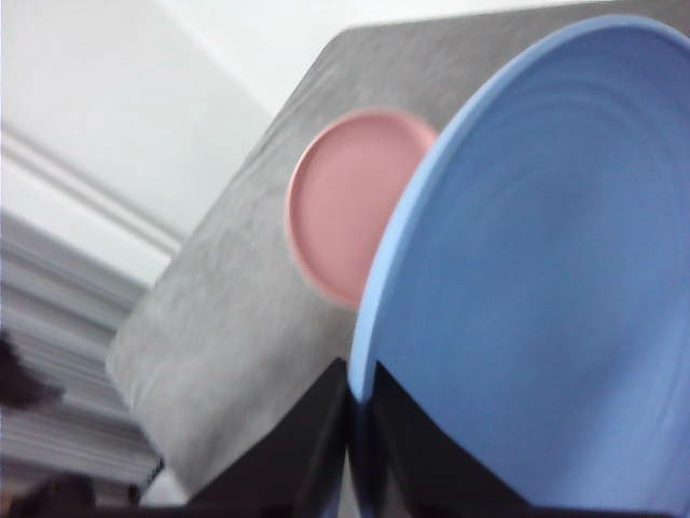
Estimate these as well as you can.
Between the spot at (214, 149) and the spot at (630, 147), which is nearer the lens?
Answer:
The spot at (630, 147)
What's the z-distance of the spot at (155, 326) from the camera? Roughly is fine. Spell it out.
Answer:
Eighty-two centimetres
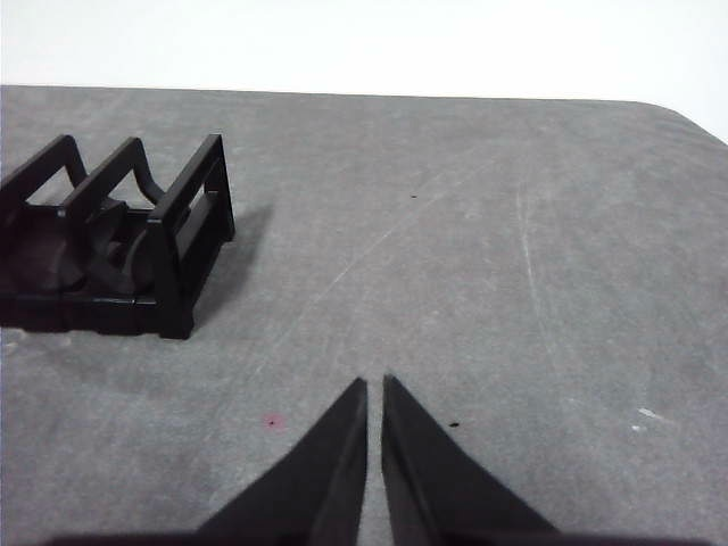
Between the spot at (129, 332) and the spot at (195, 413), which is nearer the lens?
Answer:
The spot at (195, 413)
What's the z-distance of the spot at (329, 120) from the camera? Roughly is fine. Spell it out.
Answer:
Sixty-one centimetres
